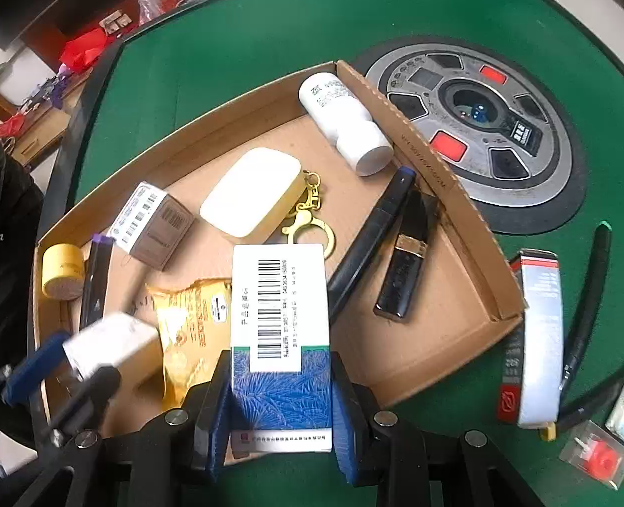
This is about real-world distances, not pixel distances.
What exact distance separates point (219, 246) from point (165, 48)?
359mm

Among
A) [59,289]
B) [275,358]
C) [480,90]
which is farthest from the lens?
[480,90]

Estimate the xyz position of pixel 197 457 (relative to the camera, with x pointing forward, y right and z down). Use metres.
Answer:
(0.060, -0.028, 0.051)

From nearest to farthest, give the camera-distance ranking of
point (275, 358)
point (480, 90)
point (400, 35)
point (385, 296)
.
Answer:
point (275, 358) → point (385, 296) → point (480, 90) → point (400, 35)

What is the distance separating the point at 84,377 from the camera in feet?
0.367

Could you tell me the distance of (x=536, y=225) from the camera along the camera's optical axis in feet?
0.555

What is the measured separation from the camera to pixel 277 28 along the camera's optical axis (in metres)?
0.292

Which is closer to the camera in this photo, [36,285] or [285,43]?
[36,285]

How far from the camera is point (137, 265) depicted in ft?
0.658

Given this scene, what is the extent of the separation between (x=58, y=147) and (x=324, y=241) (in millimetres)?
2494

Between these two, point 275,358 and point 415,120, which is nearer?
point 275,358

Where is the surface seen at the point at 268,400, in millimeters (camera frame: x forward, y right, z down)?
(92, -14, 49)

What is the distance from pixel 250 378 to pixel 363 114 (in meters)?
0.163

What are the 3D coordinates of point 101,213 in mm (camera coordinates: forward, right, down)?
(209, -174, -38)

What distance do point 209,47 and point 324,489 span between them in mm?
448

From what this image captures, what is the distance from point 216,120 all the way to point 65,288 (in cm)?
17.9

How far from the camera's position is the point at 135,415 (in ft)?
0.531

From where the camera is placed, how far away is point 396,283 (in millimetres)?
152

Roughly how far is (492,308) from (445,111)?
0.155 meters

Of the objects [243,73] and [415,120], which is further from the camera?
[243,73]

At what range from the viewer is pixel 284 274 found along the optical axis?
0.106 m

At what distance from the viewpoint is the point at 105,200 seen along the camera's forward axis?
20.3 centimetres

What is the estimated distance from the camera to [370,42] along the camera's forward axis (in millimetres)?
256
